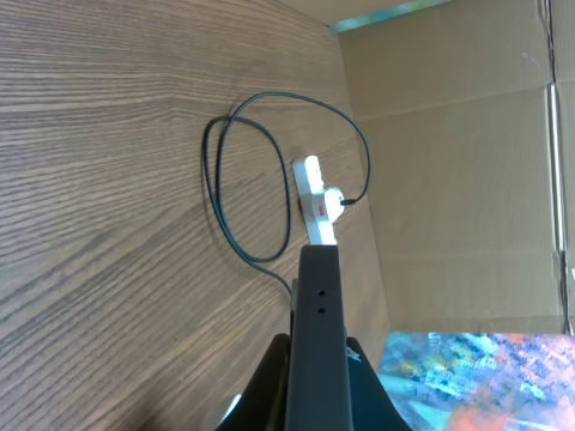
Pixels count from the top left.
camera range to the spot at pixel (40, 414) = 259 millimetres
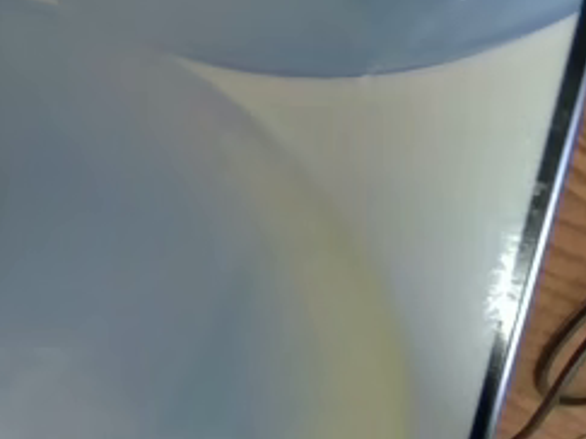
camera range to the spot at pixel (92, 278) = 70 millimetres
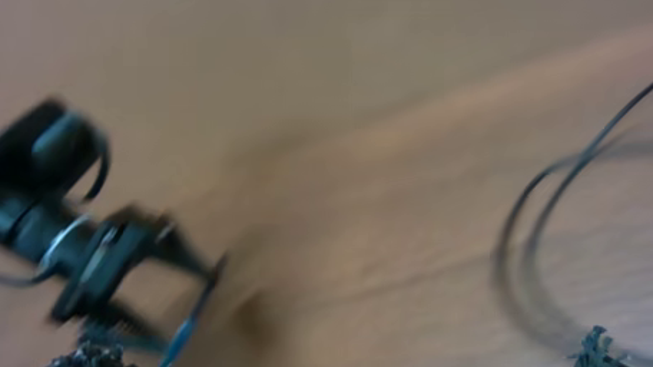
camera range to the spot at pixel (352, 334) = 416 millimetres
